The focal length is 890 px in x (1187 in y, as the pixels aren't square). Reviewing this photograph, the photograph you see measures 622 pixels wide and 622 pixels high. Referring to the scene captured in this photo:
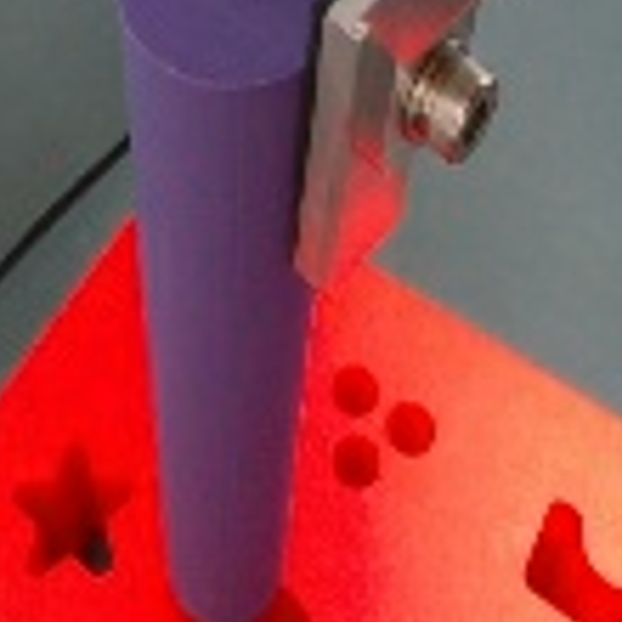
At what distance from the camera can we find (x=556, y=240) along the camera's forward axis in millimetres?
397

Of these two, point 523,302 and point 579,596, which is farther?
point 523,302

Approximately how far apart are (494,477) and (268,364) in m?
0.13

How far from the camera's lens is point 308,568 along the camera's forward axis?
26.2 cm

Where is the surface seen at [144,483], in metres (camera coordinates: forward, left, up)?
(0.273, 0.052, -0.040)

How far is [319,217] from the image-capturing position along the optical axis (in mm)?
133

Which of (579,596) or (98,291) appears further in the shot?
(98,291)

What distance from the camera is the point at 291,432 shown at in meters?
0.20

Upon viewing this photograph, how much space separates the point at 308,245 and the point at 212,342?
0.096 feet

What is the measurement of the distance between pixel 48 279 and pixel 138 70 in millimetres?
260

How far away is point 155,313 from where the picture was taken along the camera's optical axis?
6.46 inches

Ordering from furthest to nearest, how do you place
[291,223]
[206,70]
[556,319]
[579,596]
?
[556,319]
[579,596]
[291,223]
[206,70]

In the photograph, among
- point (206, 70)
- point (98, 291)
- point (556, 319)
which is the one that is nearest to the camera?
point (206, 70)

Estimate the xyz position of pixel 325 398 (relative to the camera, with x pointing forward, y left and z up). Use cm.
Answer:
(29.1, -0.4, -2.1)

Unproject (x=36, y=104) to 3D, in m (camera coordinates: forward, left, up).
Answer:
(0.377, 0.120, 0.068)

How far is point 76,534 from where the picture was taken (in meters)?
0.30

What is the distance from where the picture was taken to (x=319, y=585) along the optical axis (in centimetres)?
26.0

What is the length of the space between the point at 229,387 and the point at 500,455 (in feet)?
0.46

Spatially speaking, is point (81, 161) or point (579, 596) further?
point (81, 161)

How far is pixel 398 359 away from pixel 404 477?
3.4 centimetres

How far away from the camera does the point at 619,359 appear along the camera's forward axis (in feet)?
1.21

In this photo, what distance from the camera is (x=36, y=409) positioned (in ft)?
0.93

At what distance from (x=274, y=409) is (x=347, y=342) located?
12.5 cm
